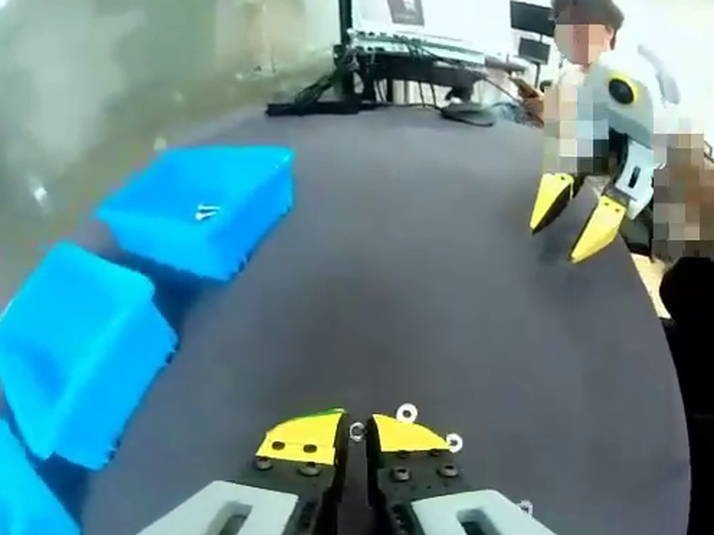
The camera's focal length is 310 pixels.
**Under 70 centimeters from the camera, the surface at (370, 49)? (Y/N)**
Y.

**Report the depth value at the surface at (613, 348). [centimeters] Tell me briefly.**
The distance from the camera to the surface at (613, 348) is 15.0 centimeters.

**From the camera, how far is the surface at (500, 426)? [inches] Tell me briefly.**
Seen from the camera, the surface at (500, 426) lies at a depth of 5.0 inches.

